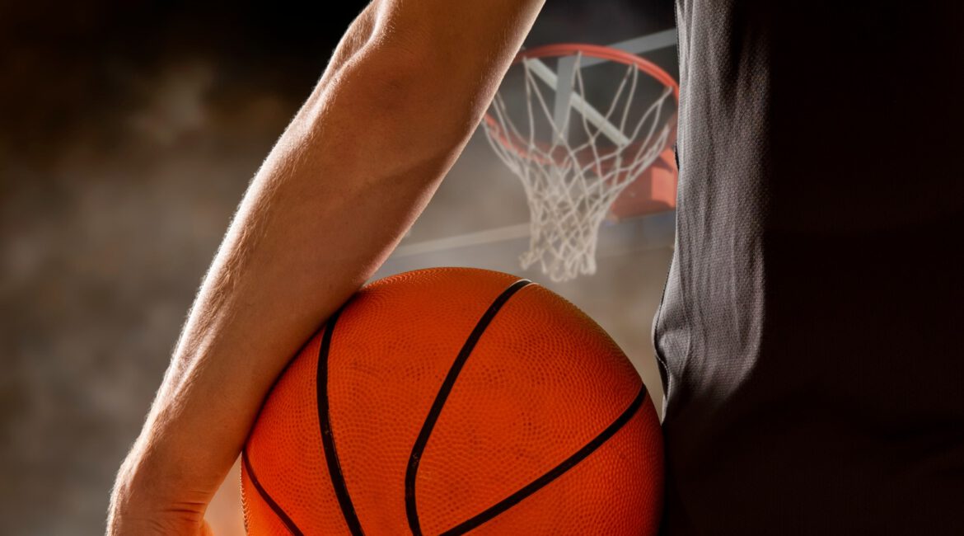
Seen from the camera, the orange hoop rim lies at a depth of 2.84 m.
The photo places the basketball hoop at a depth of 3.32 m.
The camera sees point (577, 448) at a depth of 1.42 m.
